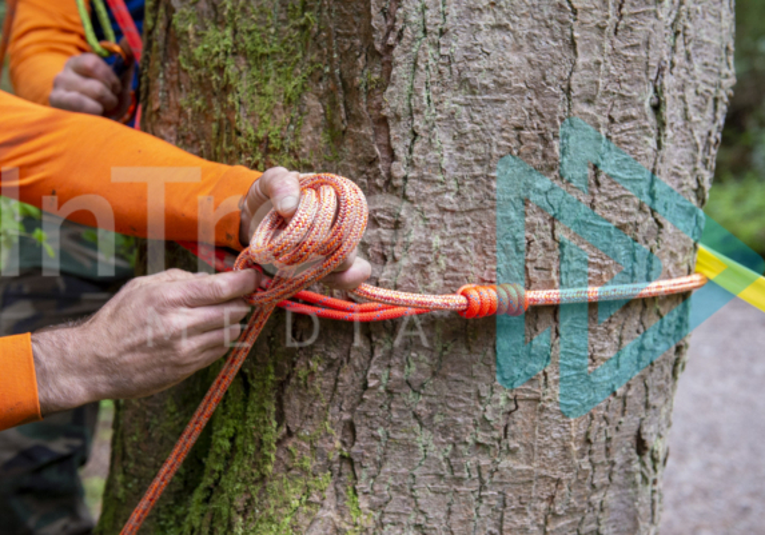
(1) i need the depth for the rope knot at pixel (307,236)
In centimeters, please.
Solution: 56.7
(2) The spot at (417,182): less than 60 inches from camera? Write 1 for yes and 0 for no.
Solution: 1
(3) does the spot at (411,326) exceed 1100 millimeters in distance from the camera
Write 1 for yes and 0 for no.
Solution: 0
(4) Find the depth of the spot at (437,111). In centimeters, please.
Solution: 63.1
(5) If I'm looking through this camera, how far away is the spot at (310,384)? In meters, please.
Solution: 0.673
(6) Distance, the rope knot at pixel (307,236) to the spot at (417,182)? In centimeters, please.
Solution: 12.6
